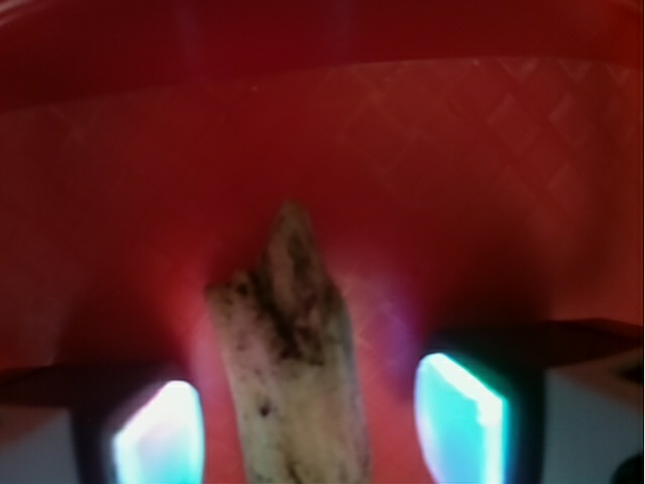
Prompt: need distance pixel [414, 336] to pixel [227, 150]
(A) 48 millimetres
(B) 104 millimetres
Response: (A)

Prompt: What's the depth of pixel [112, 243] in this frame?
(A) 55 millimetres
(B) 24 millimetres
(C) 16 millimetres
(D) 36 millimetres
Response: (A)

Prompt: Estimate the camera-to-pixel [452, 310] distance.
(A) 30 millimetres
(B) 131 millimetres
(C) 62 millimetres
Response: (C)

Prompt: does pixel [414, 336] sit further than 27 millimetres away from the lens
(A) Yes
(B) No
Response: (A)

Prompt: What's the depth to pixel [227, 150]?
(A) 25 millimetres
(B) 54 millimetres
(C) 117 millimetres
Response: (B)

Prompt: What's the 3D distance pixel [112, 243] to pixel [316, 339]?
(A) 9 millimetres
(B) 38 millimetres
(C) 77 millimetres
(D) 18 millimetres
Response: (B)

